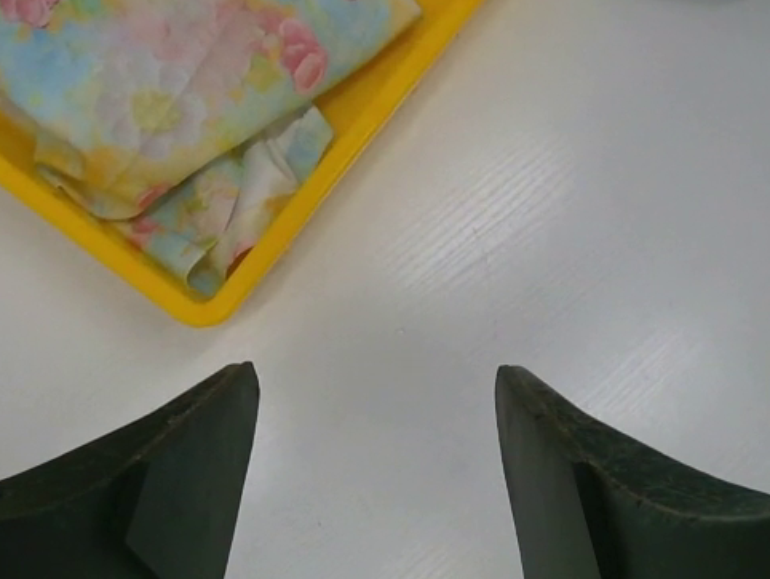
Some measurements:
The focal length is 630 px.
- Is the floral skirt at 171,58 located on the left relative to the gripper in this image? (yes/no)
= Yes.
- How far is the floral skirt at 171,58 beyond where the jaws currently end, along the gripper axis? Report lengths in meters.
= 0.200
